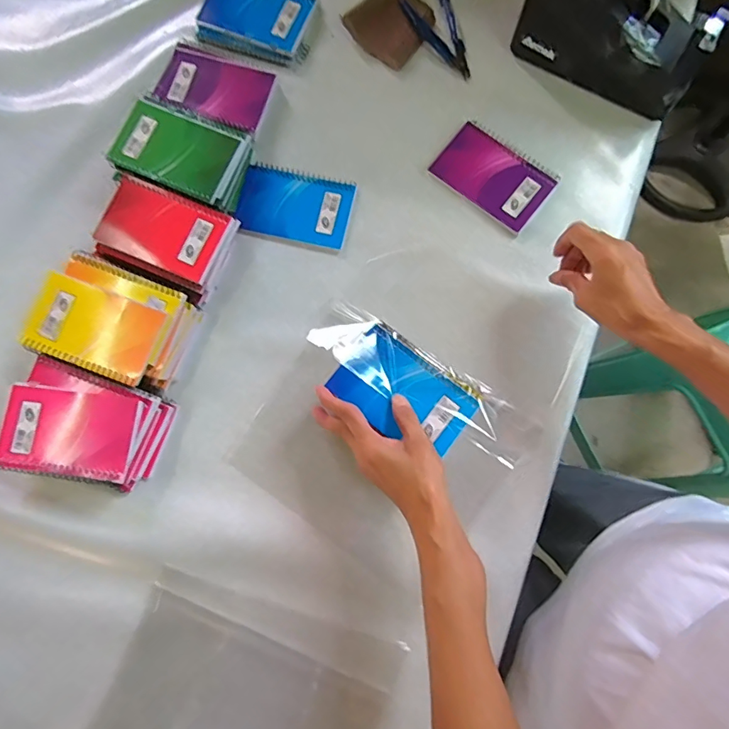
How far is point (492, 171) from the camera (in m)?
0.529
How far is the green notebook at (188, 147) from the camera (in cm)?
52.0
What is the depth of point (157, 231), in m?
0.496
